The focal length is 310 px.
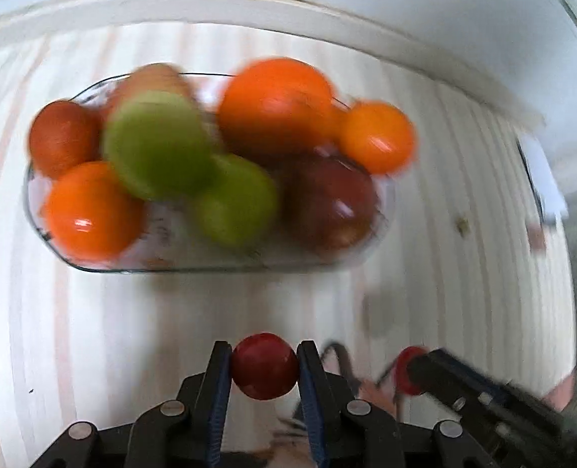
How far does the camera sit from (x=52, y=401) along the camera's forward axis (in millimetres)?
147

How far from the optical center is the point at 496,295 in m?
0.317

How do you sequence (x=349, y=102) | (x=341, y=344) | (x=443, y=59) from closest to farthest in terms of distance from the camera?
(x=341, y=344) < (x=349, y=102) < (x=443, y=59)

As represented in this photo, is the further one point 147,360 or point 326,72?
point 326,72

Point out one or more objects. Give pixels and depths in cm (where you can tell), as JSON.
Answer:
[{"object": "clear glass bowl", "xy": [209, 266]}, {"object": "small red round fruit", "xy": [263, 366], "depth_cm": 10.4}]

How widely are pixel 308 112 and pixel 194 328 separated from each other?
16.5 centimetres

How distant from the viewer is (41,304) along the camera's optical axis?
0.540ft

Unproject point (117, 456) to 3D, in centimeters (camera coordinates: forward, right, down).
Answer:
(5.3, -4.2, 5.5)

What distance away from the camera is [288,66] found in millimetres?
194

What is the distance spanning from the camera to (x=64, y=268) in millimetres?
178

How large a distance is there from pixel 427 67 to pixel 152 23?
361mm

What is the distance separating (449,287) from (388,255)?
8.7 cm

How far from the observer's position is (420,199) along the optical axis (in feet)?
0.993

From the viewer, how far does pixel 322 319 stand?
0.232m

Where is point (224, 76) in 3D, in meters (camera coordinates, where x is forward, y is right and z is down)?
(0.243, -0.053, -0.140)

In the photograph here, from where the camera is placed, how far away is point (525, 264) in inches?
14.27

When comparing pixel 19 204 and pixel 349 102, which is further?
pixel 349 102

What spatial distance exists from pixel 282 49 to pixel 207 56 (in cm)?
8.6
